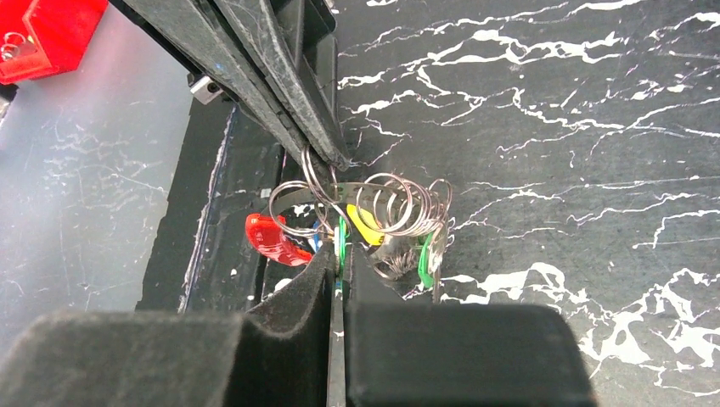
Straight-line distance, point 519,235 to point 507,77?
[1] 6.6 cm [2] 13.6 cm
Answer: [2] 13.6 cm
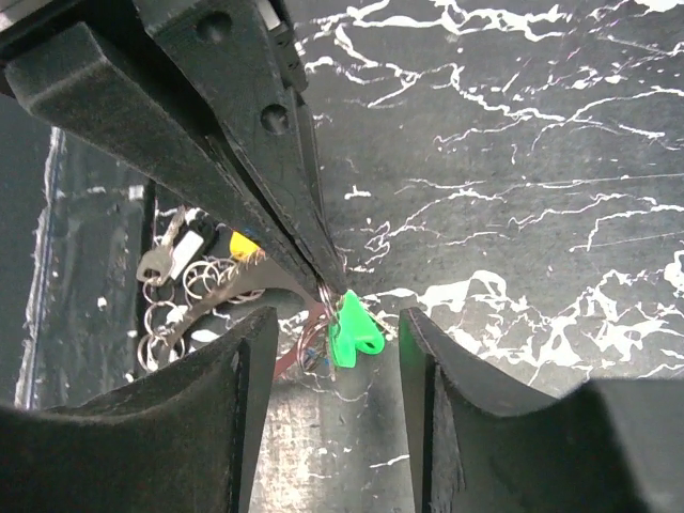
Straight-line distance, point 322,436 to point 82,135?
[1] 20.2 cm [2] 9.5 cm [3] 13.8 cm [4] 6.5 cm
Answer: [1] 20.2 cm
